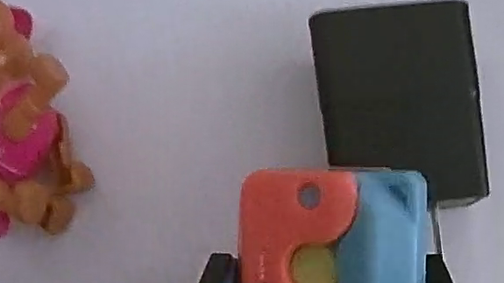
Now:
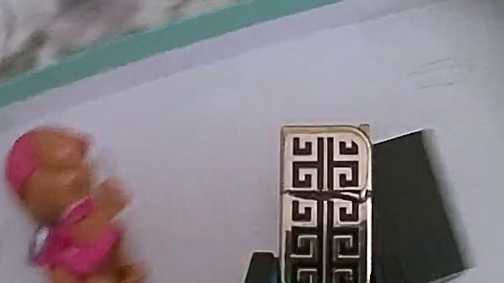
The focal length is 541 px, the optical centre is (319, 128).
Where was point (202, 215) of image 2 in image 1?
[165, 99]
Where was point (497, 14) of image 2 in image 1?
out of view
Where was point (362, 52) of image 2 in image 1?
out of view
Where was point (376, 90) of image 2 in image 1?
out of view
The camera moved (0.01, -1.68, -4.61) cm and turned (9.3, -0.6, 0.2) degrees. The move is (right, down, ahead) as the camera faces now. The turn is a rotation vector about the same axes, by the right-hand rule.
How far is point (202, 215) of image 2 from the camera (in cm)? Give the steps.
Same point in image 1: (165, 99)
Lens distortion: too large to triangulate
Depth ≈ 21.1 cm
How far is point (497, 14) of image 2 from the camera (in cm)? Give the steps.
Same point in image 1: out of view, so can't triangulate
Depth ≈ 23.8 cm
